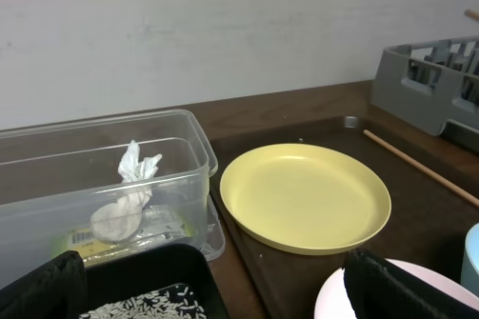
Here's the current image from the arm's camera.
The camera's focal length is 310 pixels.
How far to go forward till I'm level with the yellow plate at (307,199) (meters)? 0.229
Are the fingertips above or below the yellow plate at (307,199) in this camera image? below
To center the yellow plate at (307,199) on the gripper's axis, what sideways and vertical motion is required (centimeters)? right: 10.9, down: 13.0
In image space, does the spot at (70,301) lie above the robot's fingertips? no
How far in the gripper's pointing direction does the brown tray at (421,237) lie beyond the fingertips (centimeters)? 17.0
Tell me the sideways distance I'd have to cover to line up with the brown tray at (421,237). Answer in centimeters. right: 20.9
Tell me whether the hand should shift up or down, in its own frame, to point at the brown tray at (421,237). down
